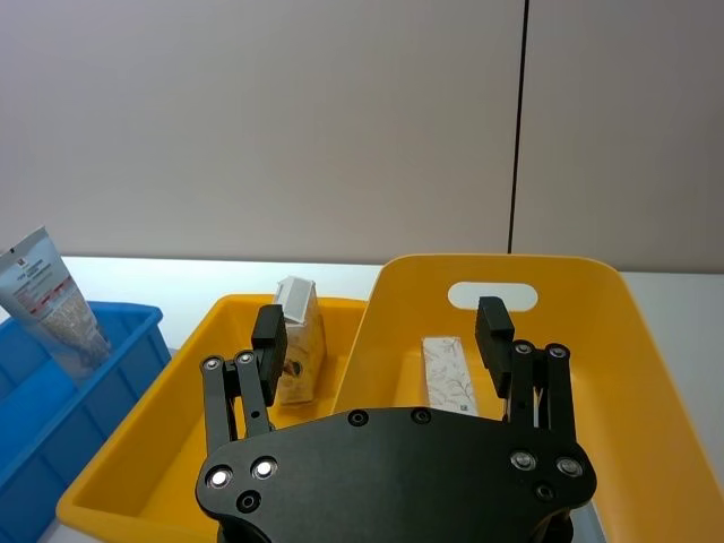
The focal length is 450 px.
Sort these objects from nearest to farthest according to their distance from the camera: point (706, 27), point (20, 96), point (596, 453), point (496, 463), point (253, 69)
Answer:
1. point (496, 463)
2. point (596, 453)
3. point (706, 27)
4. point (253, 69)
5. point (20, 96)

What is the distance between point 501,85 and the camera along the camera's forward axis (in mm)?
420

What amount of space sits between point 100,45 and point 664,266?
67.7 cm

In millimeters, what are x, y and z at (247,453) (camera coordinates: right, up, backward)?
(-30, -46, -112)

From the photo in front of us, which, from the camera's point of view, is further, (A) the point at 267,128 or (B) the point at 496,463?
(A) the point at 267,128

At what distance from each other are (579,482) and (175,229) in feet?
2.017

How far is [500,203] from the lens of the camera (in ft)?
1.623

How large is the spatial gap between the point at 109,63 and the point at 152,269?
27.4cm

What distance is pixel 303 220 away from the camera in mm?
564

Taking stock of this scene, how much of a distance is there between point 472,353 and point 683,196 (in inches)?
10.72

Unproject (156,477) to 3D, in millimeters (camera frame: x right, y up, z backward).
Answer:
(-166, -167, -353)

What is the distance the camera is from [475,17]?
39.1cm

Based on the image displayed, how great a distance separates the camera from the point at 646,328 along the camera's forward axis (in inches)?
11.60

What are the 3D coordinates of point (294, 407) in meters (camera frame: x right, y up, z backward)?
(-0.063, -0.125, -0.404)

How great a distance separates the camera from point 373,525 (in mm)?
92

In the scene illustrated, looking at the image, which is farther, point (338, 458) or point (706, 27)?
point (706, 27)

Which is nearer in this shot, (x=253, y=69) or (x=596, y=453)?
(x=596, y=453)

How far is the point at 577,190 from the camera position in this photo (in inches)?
18.45

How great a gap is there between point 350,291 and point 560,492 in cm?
45.7

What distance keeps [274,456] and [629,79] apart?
17.49 inches

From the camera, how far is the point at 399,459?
10.5 centimetres

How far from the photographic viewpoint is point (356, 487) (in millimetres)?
100

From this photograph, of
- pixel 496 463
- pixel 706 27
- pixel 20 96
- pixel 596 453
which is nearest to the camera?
pixel 496 463
